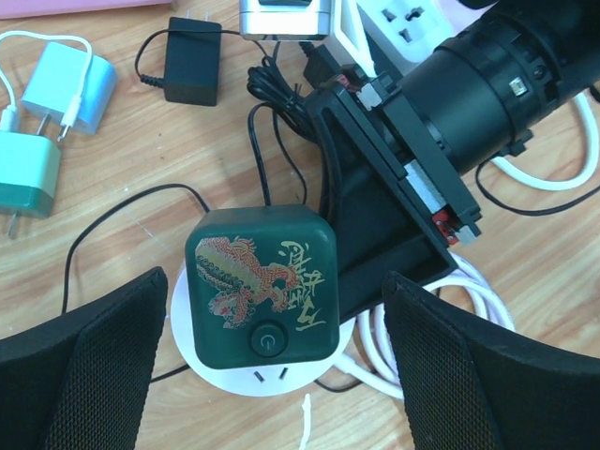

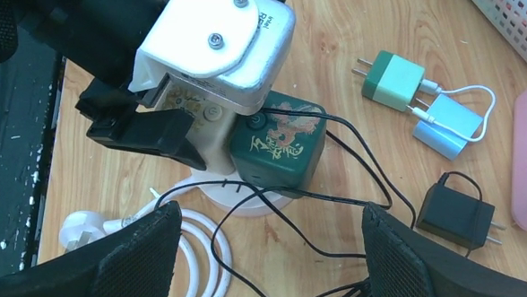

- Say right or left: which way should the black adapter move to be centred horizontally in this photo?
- left
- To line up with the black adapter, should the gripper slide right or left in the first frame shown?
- left
